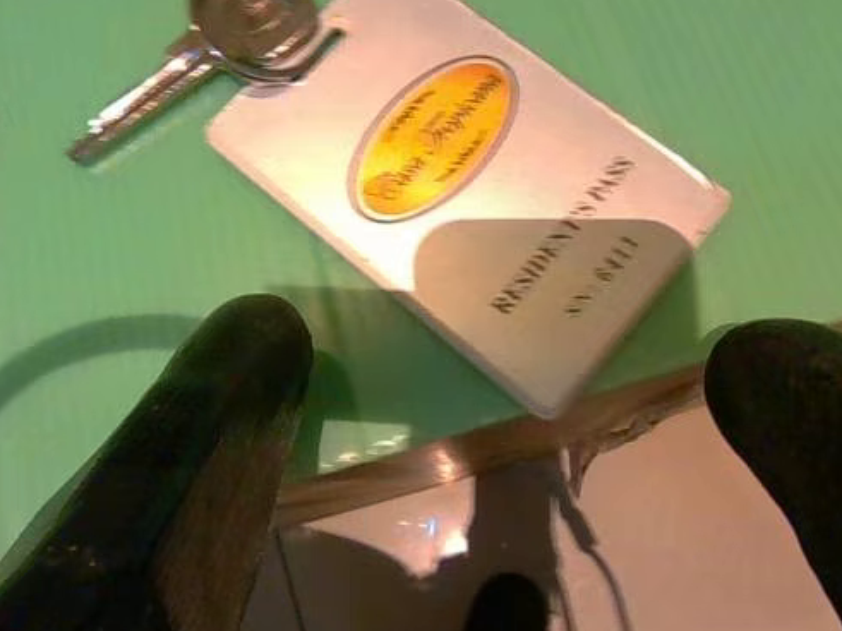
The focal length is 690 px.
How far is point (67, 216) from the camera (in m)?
0.13
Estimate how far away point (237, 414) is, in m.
0.07
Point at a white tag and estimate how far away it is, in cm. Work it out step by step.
Position in the image: (474, 165)
Edge pixels: (375, 280), (550, 68)
Size in the image = sqrt((550 - 375)^2 + (280 - 68)^2) = 275 px
Physical size ≈ 5.4 cm
Depth = focal length * physical size / size in the image = 690 * 5.4 / 275 = 13.5 cm
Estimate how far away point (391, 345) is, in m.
0.12
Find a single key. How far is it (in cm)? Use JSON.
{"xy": [208, 36], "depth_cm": 13.2}
